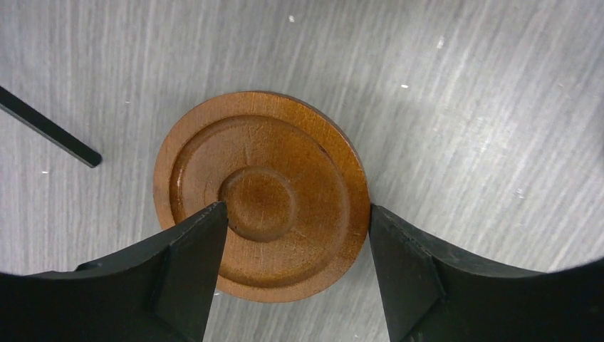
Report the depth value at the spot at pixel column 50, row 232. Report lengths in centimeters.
About 19.2 cm.

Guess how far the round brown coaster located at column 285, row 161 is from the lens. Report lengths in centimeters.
Estimated at 14.5 cm.

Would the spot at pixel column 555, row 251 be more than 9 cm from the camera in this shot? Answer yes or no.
Yes.

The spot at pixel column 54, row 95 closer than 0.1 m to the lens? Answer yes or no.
No.

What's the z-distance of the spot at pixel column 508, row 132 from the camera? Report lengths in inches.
The camera is 5.2 in from the spot at pixel column 508, row 132.

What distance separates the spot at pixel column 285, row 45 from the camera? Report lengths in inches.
The camera is 5.4 in from the spot at pixel column 285, row 45.

